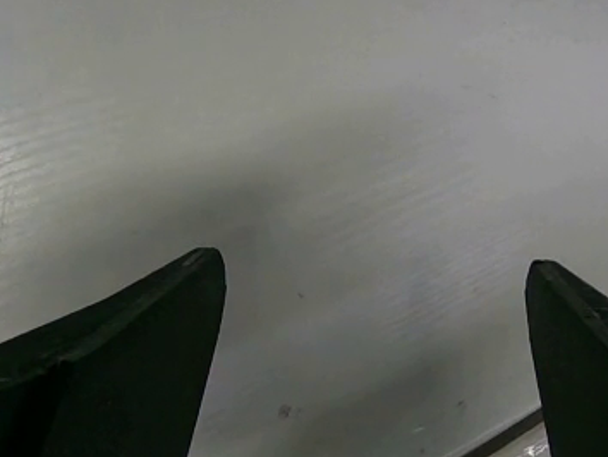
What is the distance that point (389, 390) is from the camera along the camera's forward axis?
221 mm

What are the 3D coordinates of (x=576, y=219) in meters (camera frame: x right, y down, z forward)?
(0.100, -0.003, 0.239)

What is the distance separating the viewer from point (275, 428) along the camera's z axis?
0.211m

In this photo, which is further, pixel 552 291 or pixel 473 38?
pixel 473 38

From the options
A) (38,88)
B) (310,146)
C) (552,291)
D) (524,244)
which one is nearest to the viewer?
(552,291)

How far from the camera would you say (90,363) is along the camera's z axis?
94 millimetres

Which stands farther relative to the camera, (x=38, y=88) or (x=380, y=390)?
(x=380, y=390)

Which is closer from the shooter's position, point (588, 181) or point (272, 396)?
point (272, 396)

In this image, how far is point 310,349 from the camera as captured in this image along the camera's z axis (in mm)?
213

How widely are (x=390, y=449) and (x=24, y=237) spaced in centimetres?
12.7

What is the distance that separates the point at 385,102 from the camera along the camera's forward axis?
0.217 metres

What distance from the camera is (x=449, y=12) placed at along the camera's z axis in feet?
0.727

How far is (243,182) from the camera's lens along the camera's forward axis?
8.09 inches

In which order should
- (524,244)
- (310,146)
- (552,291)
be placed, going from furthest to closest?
1. (524,244)
2. (310,146)
3. (552,291)

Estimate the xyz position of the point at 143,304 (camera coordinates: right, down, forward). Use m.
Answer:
(-0.026, 0.012, 0.114)

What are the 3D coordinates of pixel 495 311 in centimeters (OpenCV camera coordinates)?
(6.7, 2.9, 23.1)

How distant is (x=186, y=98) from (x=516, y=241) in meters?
0.121

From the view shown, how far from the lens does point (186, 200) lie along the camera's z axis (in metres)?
0.201

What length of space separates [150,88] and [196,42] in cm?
1.9

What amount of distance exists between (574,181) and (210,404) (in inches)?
5.80

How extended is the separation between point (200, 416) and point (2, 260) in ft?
0.227

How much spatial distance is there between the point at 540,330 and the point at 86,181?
129mm

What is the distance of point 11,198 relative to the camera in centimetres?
19.0
